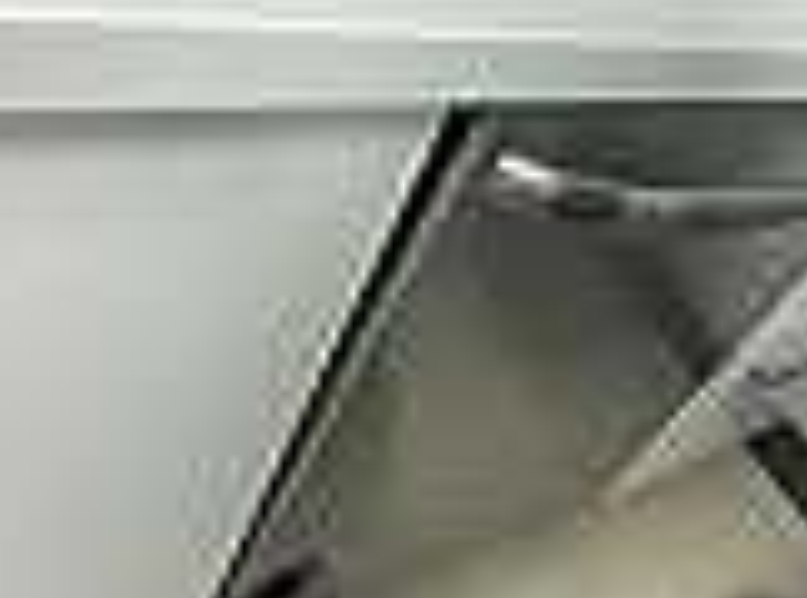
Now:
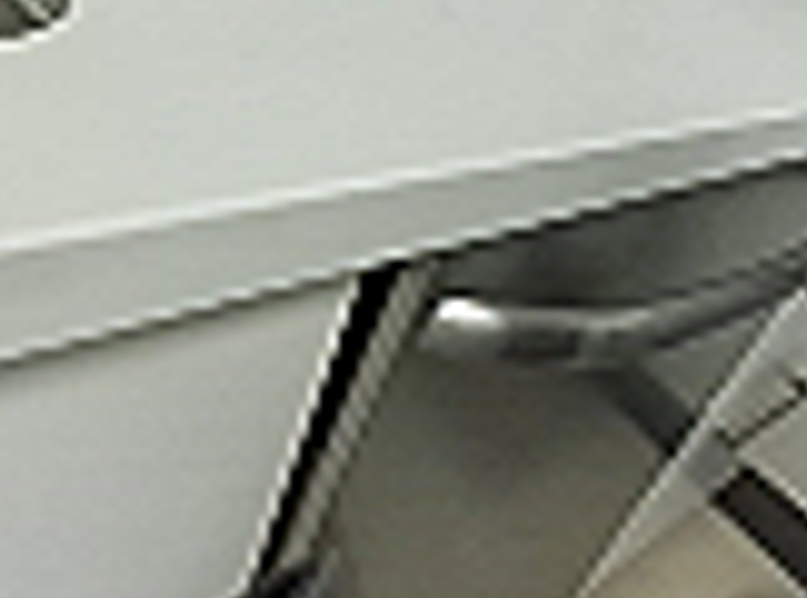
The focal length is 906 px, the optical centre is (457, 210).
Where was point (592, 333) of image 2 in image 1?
[634, 206]
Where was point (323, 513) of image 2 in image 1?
[384, 327]
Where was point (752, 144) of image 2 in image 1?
[798, 75]
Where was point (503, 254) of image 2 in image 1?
[561, 127]
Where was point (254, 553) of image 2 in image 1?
[326, 347]
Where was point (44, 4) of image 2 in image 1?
out of view
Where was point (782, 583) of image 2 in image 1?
[798, 530]
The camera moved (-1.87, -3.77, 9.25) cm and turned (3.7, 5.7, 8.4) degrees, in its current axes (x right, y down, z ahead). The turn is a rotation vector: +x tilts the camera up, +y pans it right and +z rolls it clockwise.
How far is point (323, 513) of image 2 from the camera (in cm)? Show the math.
Same point in image 1: (384, 327)
Lens distortion: small
With the camera's turn undone = (384, 327) rotated by (-3.7, -5.7, -8.4) degrees = (314, 405)
Parallax in y = 405 − 513 = -108 px
Pixels from centre = 405 − 210 = 195 px
Depth = (focal length × move down − pixels from centre × move ahead) / parallax = (906 × (-3.77) − 195 × 9.25) / (-108) = (-3415.62 − 1803.75) / (-108) = -5219.37 / (-108) = 48.3 cm
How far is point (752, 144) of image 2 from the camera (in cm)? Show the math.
Same point in image 1: (798, 75)
Lens distortion: small
With the camera's turn undone = (798, 75) rotated by (-3.7, -5.7, -8.4) degrees = (678, 97)
Parallax in x = 678 − 752 = -74 px
Pixels from centre = 678 − 457 = 221 px
Depth = (focal length × move right − pixels from centre × move ahead) / parallax = (906 × (-1.87) − 221 × 9.25) / (-74) = (-1694.22 − 2044.25) / (-74) = -3738.47 / (-74) = 50.5 cm
